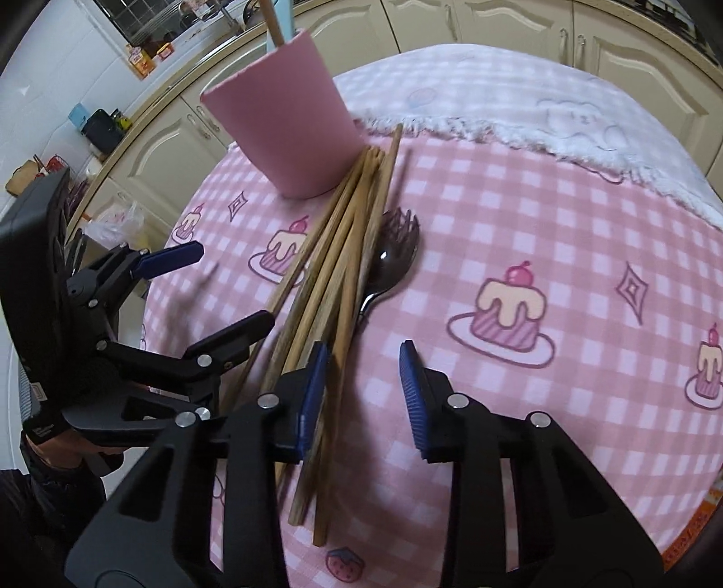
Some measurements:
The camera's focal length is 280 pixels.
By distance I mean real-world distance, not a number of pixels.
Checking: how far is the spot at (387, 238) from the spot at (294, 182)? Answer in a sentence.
That's roughly 8.4 centimetres.
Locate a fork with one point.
(401, 223)
